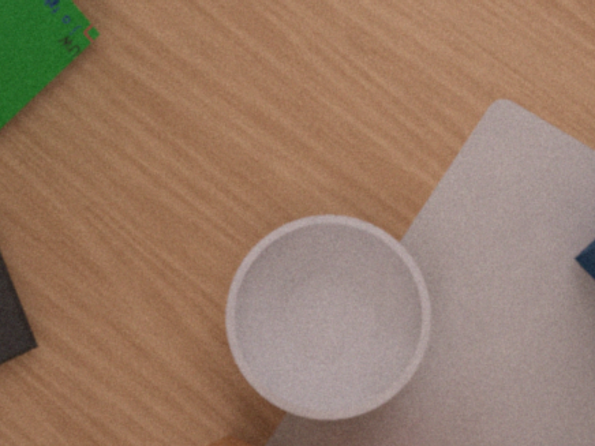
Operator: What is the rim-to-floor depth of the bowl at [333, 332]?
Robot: 26 mm
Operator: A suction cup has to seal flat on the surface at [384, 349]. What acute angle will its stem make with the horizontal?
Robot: 53°
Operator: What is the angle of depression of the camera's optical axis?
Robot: 75°
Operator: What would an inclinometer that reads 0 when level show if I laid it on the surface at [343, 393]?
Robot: 46°
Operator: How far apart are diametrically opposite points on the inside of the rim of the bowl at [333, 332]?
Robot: 100 mm
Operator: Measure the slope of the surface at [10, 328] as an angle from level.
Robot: 0°
